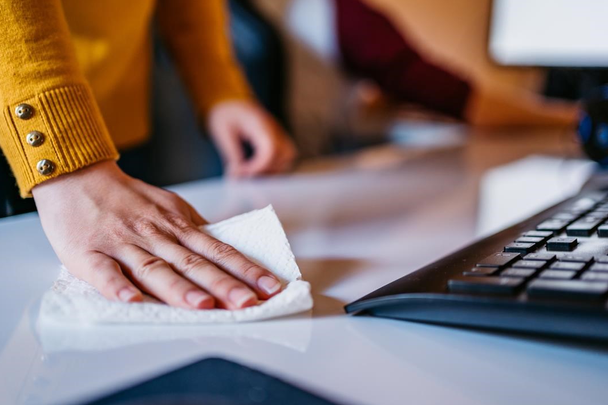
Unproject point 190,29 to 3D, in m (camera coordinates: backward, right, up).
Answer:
(-0.85, -0.16, 0.25)

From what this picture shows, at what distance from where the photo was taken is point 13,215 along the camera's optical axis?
55 cm

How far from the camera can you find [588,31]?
6.02 ft

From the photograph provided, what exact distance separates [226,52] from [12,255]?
0.49 m

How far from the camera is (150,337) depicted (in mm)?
308

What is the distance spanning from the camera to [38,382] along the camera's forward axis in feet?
0.86

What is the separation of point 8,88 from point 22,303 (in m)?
0.14

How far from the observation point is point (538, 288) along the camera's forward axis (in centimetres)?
28

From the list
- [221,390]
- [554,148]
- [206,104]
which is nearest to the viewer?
[221,390]

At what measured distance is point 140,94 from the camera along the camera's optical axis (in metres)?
0.80

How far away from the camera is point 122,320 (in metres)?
0.32

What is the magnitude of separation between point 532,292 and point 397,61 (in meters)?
1.11

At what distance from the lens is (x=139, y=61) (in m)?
0.79

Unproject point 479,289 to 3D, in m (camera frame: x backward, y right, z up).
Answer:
(-0.30, 0.09, -0.04)

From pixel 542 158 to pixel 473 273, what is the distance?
0.78 metres

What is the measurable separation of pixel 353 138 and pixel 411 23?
1.08m

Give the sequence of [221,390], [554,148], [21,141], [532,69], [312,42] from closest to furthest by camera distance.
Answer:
[221,390] < [21,141] < [554,148] < [312,42] < [532,69]

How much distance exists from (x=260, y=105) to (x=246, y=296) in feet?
3.28

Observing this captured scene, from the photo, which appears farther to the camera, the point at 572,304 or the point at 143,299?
the point at 143,299

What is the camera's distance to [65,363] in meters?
0.28

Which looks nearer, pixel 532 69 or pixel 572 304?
pixel 572 304

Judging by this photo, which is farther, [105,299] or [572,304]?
[105,299]

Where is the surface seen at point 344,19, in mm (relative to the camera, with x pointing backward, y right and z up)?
(-1303, 88, 402)
